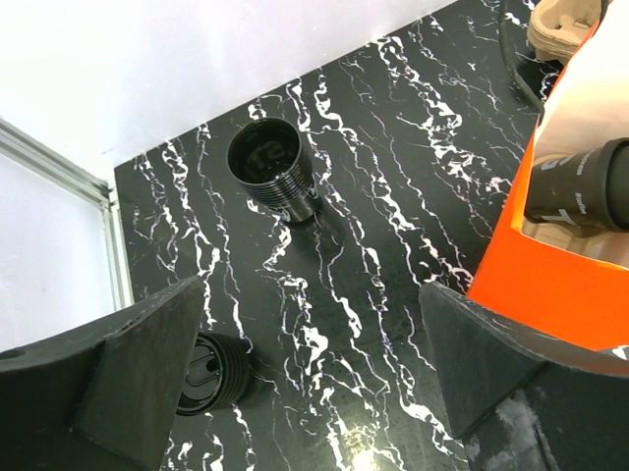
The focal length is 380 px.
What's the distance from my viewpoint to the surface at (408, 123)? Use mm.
553
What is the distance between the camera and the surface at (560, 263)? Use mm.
205
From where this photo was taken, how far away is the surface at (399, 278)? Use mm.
477
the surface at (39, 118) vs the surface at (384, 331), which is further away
surface at (39, 118)
